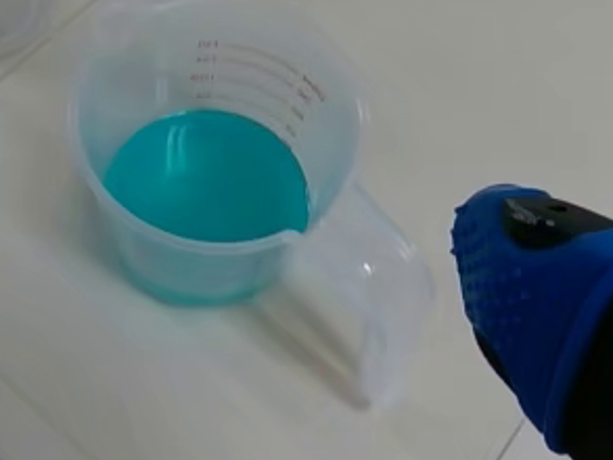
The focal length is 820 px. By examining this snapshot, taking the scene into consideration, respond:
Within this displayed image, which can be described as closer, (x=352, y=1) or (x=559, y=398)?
(x=559, y=398)

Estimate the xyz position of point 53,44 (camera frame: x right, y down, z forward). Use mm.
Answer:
(-115, -84, 359)

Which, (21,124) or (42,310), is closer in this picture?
(42,310)

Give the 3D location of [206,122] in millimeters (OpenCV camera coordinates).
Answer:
(-40, -43, 323)

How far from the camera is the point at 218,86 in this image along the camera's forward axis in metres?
0.310

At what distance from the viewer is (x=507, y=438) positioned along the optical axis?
1.056 ft

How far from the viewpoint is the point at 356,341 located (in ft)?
1.071

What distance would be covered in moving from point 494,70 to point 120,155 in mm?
182

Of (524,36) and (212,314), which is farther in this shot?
(524,36)

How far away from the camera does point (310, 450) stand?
30.7cm

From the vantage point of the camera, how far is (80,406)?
0.977ft

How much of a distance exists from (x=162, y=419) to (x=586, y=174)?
8.37 inches

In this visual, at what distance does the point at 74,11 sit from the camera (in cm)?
36.8

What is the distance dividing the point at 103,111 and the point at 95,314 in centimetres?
8.0

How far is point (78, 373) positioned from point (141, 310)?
3.4 cm

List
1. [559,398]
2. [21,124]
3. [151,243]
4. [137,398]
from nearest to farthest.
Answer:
1. [559,398]
2. [151,243]
3. [137,398]
4. [21,124]

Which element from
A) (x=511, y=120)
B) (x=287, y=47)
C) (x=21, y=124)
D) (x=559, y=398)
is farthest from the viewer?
(x=511, y=120)

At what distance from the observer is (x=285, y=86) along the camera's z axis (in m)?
0.296

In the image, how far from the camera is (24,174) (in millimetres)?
331

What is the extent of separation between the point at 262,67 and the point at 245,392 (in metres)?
0.121

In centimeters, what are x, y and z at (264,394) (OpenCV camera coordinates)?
(-1.6, 6.2, 31.2)

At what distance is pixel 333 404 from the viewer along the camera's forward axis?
0.315 metres

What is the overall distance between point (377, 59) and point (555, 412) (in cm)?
29.9
